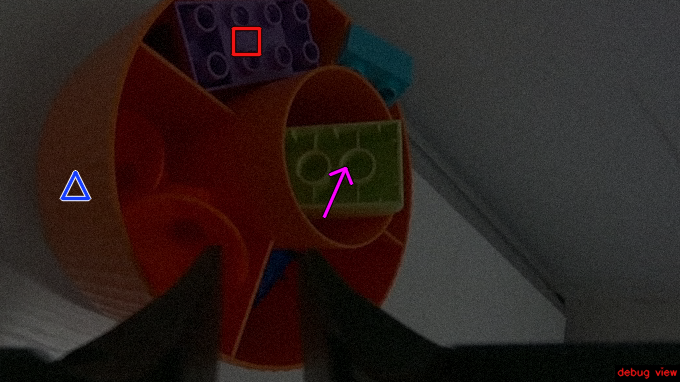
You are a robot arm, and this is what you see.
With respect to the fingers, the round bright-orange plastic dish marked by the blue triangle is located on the left.
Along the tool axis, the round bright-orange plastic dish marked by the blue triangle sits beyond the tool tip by 0.025 metres.
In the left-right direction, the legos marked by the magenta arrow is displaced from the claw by 0.031 metres to the right.
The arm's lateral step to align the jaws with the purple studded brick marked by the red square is 0.004 metres to the left.
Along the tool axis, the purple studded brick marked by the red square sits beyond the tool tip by 0.080 metres.
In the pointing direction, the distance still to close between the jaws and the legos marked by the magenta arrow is 0.045 metres.
